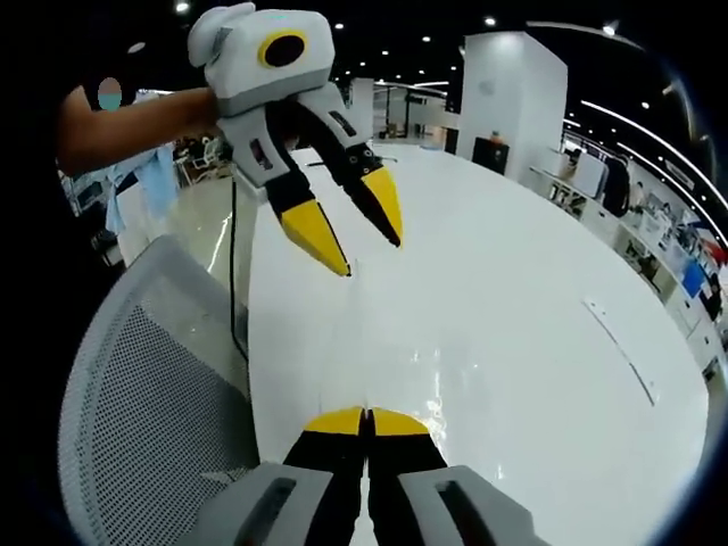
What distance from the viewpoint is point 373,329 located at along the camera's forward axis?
0.297 m

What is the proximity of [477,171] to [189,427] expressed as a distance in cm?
139.9

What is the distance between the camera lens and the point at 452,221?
53.8 cm

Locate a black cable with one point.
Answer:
[231,282]

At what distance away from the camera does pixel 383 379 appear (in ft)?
0.805

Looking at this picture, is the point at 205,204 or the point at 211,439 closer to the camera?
the point at 211,439

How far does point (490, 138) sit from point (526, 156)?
0.428 m

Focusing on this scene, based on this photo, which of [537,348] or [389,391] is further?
[537,348]

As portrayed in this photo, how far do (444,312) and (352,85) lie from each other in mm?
6373

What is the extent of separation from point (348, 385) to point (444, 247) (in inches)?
12.84

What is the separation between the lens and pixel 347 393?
9.17 inches

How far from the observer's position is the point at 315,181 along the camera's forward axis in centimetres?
77.2

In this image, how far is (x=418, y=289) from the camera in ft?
1.156

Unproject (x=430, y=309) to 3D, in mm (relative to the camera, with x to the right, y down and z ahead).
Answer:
(92, 29, 322)

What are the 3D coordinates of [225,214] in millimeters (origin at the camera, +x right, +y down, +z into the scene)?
(-1706, -925, 2473)

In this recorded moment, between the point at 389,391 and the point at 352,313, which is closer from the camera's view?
the point at 389,391

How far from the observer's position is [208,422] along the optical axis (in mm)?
167

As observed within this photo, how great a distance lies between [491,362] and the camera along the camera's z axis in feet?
0.835
